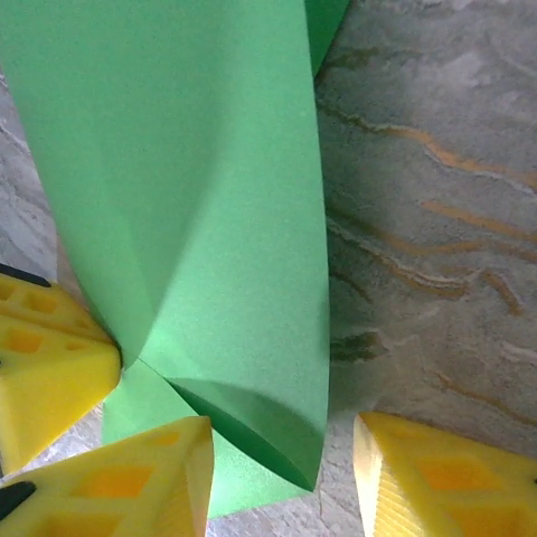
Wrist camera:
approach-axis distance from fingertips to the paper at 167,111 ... 27 millimetres
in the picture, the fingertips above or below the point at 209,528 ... above
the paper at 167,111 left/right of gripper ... left
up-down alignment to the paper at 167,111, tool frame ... 63 millimetres up
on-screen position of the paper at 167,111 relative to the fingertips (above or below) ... above
